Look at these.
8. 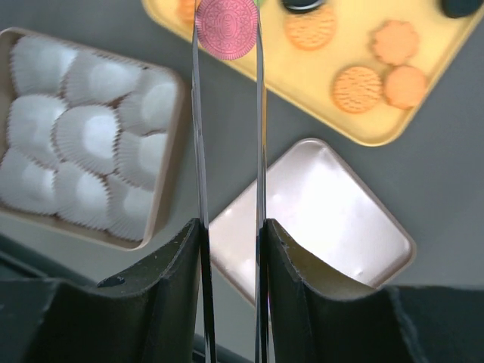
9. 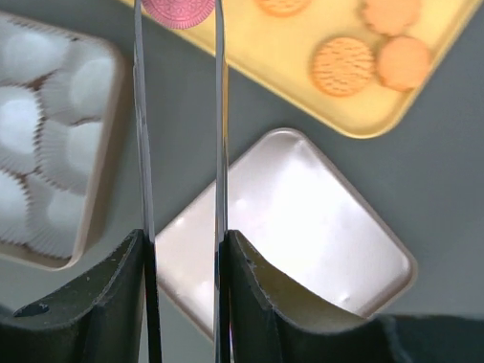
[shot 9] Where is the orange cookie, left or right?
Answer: right
